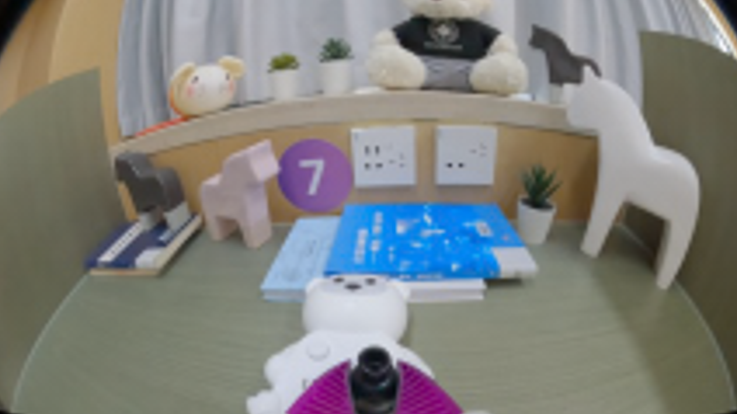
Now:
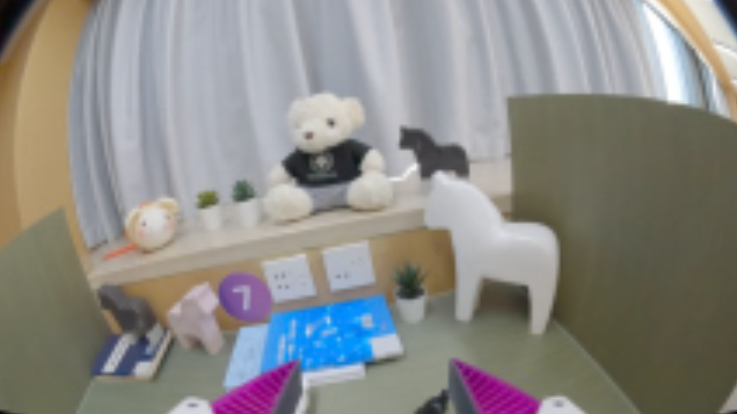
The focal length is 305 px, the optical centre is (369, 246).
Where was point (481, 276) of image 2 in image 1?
[624, 198]
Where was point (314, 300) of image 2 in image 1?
[409, 194]
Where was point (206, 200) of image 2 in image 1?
[283, 63]
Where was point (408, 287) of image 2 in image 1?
[534, 197]
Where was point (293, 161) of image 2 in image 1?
[405, 30]
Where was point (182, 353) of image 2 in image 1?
[210, 243]
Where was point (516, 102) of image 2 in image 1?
[649, 36]
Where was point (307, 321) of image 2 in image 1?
[398, 217]
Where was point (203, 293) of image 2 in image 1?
[260, 153]
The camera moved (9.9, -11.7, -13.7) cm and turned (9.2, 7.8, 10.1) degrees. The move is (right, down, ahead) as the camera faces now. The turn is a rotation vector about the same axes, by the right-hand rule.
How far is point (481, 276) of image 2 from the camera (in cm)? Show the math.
Match in image 1: (624, 198)
Lens distortion: too large to triangulate
Depth ≈ 48.0 cm
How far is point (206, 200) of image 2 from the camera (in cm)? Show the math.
Match in image 1: (283, 63)
Lens distortion: too large to triangulate
Depth ≈ 63.0 cm
